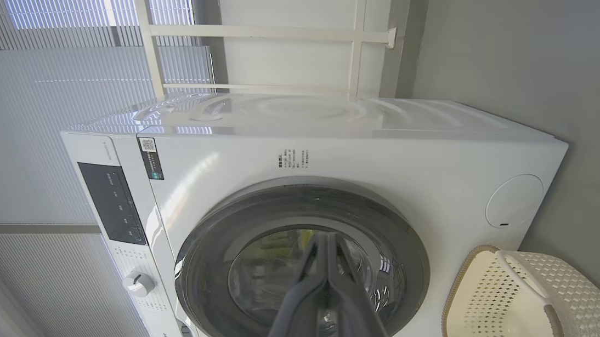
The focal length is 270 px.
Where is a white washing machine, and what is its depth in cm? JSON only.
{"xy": [222, 174], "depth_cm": 40.4}
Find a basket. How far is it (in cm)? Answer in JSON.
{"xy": [532, 325], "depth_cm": 51.8}
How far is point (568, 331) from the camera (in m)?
0.31
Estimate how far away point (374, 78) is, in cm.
103.3
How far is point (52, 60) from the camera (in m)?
0.99
